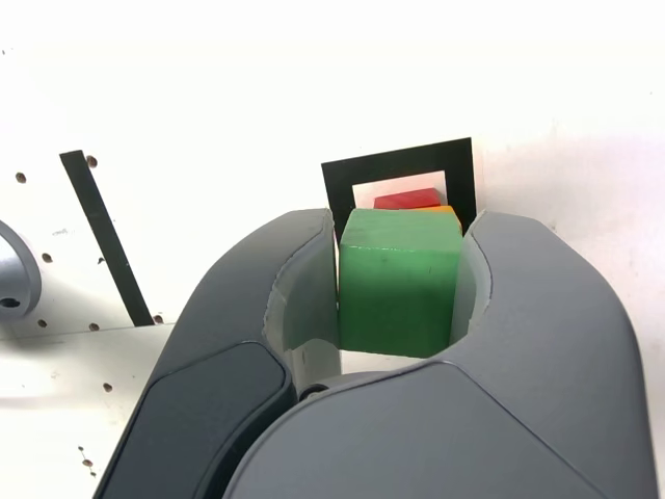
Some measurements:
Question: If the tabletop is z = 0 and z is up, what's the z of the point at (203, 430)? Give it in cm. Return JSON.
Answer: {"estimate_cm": 22.9}

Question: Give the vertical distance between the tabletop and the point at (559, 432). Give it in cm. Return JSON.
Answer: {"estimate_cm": 22.9}

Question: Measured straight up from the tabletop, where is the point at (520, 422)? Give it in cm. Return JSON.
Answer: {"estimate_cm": 22.8}

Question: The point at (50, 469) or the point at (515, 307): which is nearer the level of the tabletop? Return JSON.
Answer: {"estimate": "point at (50, 469)"}

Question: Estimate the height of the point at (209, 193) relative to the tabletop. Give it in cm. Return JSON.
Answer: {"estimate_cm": 0.0}

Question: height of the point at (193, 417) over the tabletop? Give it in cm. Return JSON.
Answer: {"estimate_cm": 22.7}

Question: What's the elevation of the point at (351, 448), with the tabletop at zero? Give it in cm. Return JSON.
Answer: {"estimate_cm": 23.3}

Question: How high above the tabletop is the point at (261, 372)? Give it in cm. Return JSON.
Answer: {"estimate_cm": 21.8}

